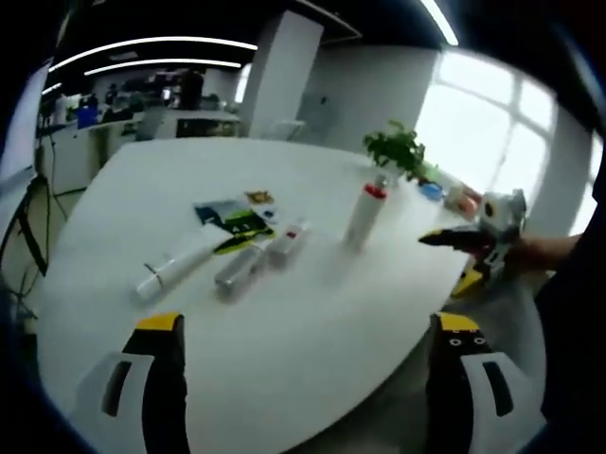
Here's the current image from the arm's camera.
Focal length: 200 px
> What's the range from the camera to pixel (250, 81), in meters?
2.397 m.
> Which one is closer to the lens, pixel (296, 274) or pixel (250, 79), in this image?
Pixel (296, 274).
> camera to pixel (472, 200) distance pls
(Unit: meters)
1.074 m.
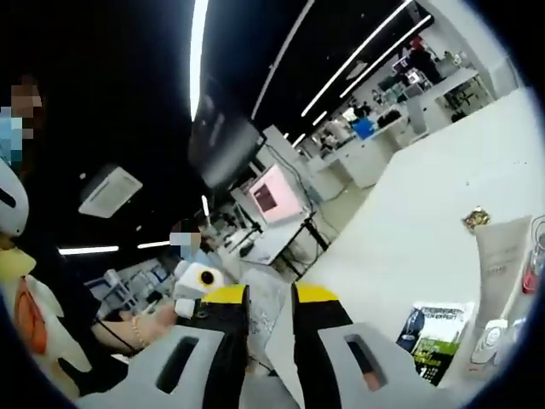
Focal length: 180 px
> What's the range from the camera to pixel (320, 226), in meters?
2.878 m.
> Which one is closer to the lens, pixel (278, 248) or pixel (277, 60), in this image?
Pixel (278, 248).
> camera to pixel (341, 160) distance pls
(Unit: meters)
2.803 m.
